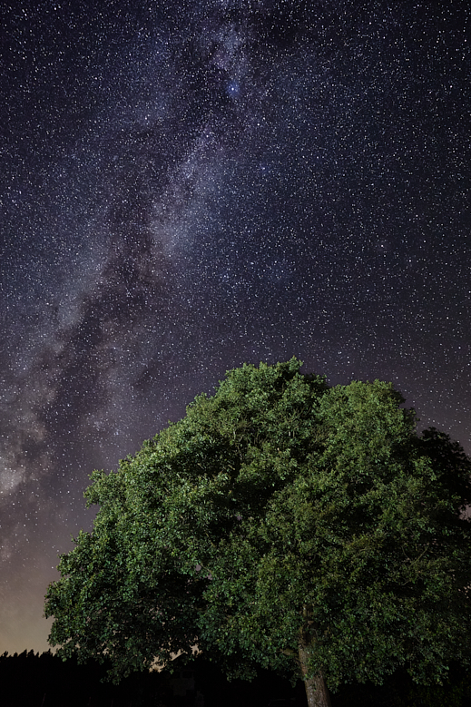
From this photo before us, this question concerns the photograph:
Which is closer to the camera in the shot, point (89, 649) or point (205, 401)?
point (89, 649)

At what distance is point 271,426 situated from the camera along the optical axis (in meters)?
21.1

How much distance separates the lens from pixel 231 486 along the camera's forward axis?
1956 centimetres

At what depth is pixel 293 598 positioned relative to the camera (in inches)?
614

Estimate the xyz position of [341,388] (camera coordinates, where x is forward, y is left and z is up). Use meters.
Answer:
(22.41, -4.99, -1.75)

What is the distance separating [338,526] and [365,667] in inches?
185

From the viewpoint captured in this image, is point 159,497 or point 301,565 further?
point 159,497

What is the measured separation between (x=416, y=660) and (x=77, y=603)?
13016mm

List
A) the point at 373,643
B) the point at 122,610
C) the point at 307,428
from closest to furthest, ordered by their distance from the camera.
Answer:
the point at 373,643, the point at 122,610, the point at 307,428

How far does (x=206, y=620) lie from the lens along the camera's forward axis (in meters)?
18.0

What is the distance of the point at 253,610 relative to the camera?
16272 millimetres

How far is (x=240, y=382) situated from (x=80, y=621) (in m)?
12.0

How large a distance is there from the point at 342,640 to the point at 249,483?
660 cm

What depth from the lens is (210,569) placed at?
59.7 feet

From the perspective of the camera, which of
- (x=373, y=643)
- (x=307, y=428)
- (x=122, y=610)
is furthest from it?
(x=307, y=428)

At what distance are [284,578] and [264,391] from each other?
27.7 feet

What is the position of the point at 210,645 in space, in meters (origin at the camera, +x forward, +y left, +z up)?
(19.84, 1.05, -12.61)

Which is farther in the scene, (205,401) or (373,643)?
(205,401)

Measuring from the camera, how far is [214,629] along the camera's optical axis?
1783 centimetres

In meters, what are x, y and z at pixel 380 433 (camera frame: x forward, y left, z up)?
(18.90, -5.77, -3.24)

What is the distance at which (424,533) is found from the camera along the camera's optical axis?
59.7 feet

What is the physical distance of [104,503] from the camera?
68.6ft

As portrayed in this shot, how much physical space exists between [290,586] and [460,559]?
678 cm
